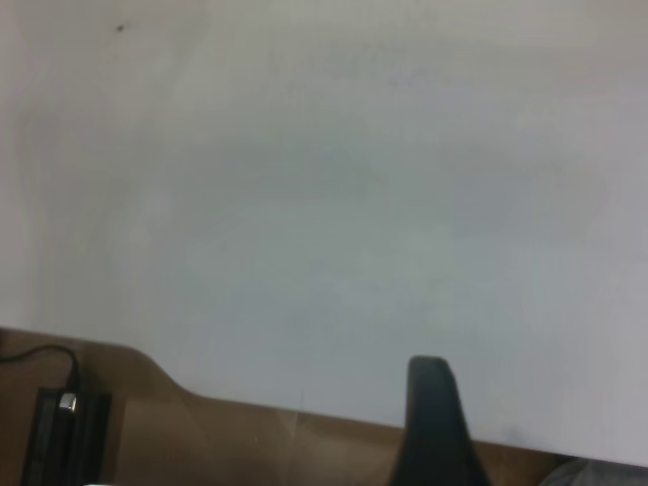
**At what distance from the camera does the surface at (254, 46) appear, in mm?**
I'd estimate 476 mm.

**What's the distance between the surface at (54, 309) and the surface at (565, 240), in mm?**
Around 352 mm, point to point.

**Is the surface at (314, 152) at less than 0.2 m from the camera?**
No.

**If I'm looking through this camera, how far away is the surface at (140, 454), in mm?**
Roughly 732 mm.

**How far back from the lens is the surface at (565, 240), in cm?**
41.7 cm or so.

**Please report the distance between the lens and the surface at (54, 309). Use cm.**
Depth: 42.9 cm.

